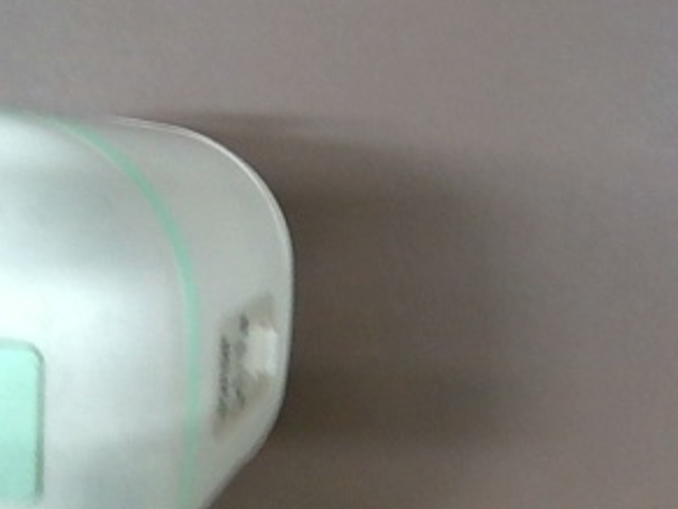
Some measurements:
From the viewpoint of this photo, point x=463, y=252 is 15.7 in away.
The estimated depth of point x=363, y=333 from the camera is 16.3 in.
Measured in 3D, the distance from point x=168, y=154 to point x=463, y=252 is 5.7 in.
Between point x=630, y=393 and point x=98, y=433, the nearer to the camera turns out to be point x=98, y=433.
Point x=363, y=333 lies at a distance from point x=630, y=393 of about 4.9 in.
Relative to the camera, point x=286, y=117 sits at a depth of 16.2 in.
The depth of point x=168, y=154 is 12.5 in.
